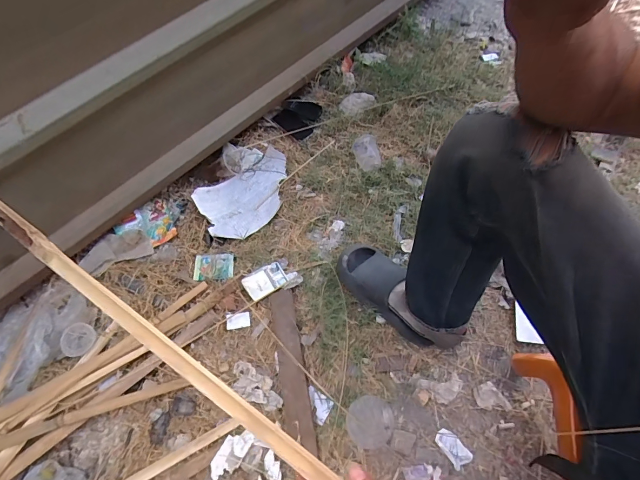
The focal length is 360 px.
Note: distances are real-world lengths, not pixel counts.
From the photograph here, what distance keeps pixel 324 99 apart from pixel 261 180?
328 mm

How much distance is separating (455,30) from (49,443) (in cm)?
156.2

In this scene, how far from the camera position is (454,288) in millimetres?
571

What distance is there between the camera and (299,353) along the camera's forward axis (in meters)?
0.766

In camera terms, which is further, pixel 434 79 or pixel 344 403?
pixel 434 79

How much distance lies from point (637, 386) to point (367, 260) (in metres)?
0.494

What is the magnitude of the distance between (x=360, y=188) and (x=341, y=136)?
196mm

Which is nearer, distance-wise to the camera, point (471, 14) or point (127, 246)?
point (127, 246)

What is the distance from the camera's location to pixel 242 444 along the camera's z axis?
2.333ft

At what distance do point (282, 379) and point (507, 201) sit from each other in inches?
22.61

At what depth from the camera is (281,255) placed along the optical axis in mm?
896

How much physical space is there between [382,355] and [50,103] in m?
0.820

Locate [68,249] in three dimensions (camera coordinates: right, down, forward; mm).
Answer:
(-583, 22, 871)

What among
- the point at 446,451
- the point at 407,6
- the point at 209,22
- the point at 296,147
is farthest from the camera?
the point at 407,6

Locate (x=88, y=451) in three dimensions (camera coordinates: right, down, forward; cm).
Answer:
(-45.1, 41.4, 73.0)

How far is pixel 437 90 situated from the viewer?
1028mm

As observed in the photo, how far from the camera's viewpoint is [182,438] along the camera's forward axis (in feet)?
2.396

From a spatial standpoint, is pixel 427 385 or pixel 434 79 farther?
pixel 434 79

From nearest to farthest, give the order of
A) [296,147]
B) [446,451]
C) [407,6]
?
1. [446,451]
2. [296,147]
3. [407,6]

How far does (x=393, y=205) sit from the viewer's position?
0.909 m

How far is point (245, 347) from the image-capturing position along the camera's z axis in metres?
0.813

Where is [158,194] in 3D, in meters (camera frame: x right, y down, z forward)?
(-0.429, -0.122, 0.985)

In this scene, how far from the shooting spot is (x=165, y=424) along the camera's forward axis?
2.449 feet
